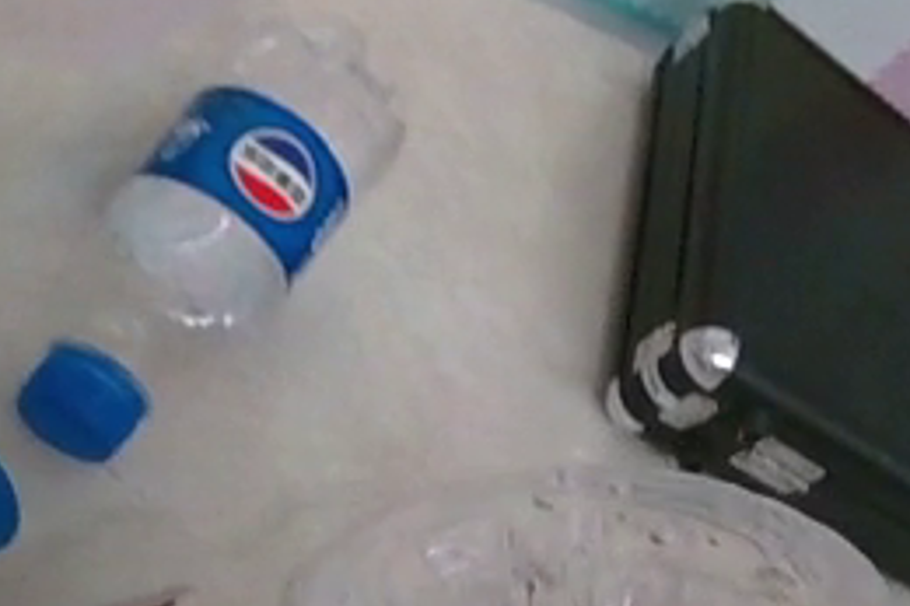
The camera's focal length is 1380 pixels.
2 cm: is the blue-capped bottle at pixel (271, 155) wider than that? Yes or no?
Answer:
yes
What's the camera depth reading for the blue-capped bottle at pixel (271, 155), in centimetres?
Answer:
39.6 cm
